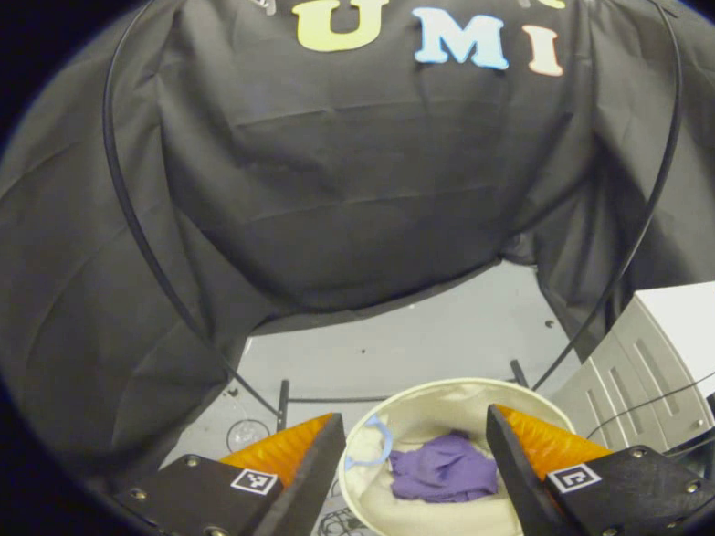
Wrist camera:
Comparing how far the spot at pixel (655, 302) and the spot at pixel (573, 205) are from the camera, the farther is the spot at pixel (573, 205).
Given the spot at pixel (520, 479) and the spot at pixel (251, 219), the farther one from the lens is the spot at pixel (251, 219).
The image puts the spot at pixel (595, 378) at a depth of 0.49 m.
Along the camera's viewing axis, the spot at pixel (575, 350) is 0.91 m out.
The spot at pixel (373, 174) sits 0.94 m from the camera.
